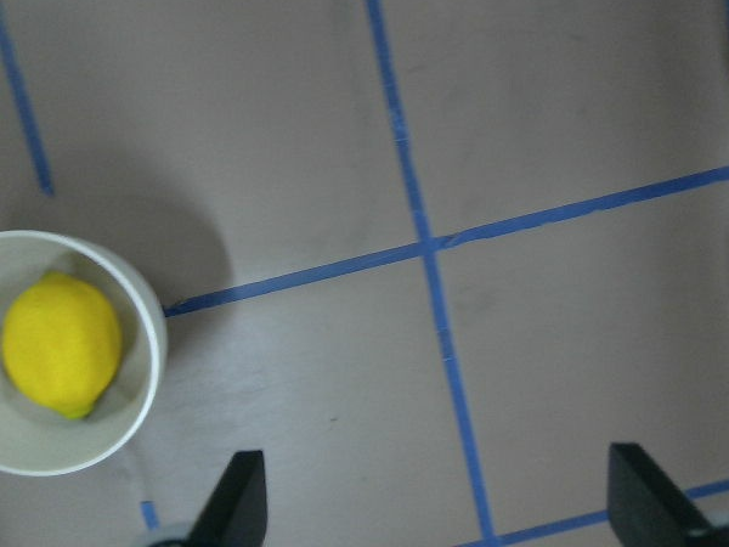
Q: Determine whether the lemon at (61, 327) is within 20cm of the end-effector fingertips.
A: No
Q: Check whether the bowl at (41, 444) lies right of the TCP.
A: No
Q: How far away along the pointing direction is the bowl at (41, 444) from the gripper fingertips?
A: 19.7cm in the pointing direction.
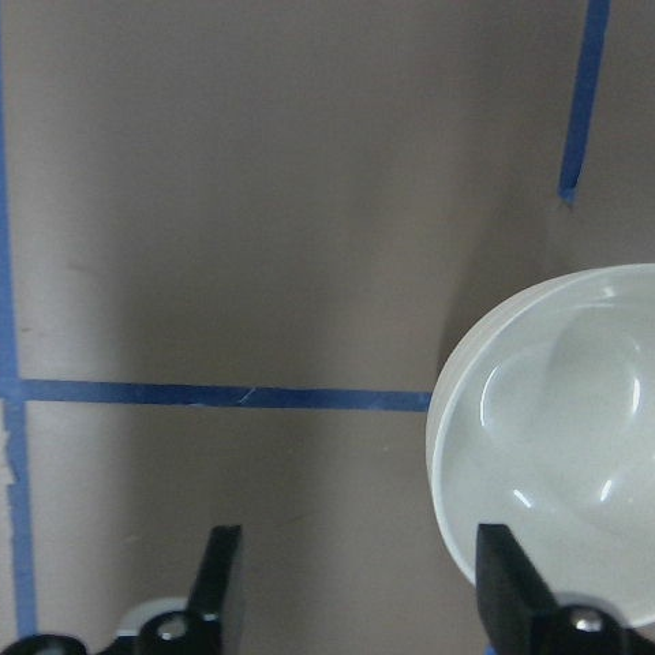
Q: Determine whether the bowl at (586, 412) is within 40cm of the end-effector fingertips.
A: Yes
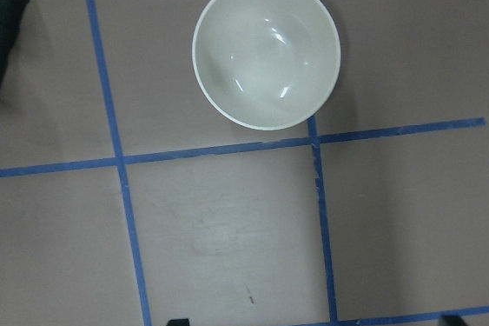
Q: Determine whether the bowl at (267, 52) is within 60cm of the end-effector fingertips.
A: Yes
